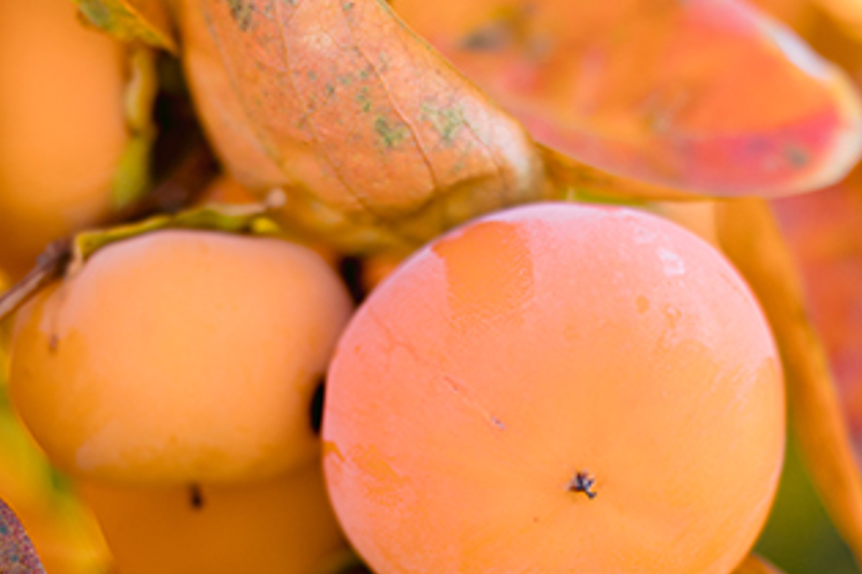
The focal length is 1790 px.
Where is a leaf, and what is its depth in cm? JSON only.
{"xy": [638, 69], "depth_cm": 30.8}
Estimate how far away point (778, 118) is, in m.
0.296
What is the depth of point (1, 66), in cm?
27.6
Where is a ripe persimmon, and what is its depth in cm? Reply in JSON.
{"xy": [554, 422], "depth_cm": 25.0}
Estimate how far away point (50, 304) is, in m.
0.271
